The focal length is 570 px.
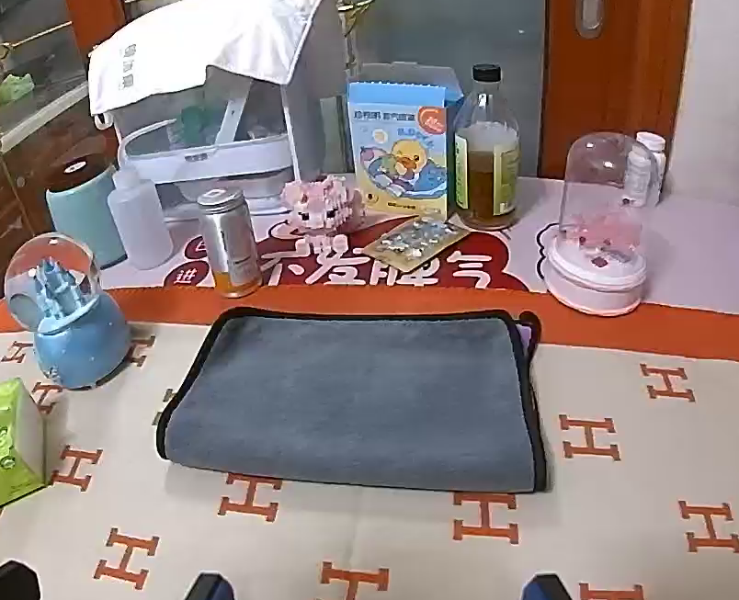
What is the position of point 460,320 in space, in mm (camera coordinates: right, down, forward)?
(83, 17, 513)

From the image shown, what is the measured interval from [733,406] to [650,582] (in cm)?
20.5

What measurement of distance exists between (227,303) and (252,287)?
0.104ft

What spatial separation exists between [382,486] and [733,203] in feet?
2.365

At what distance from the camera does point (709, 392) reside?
438 mm

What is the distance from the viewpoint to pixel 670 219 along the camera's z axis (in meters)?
0.691

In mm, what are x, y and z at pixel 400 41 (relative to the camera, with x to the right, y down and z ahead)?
(42, -381, 760)

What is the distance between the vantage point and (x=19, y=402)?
42.7cm

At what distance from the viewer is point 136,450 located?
0.439 meters

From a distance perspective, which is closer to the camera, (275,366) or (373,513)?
(373,513)

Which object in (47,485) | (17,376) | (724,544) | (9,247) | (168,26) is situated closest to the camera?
(724,544)

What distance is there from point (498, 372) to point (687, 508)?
0.618ft

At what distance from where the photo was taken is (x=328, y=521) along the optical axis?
37.1cm

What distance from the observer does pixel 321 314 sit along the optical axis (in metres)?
0.540

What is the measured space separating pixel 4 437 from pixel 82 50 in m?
0.651

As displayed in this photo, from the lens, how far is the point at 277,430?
16.45 inches

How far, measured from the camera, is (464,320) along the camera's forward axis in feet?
1.679

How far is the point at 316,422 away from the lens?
42.4 centimetres

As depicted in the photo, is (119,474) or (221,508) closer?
(221,508)

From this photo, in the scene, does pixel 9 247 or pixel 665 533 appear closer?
pixel 665 533

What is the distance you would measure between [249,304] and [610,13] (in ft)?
1.993

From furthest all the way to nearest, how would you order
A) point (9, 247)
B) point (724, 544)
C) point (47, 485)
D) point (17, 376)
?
point (9, 247) > point (17, 376) > point (47, 485) > point (724, 544)

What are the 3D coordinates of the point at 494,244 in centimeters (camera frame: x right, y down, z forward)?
(14.4, -6.7, 64.7)
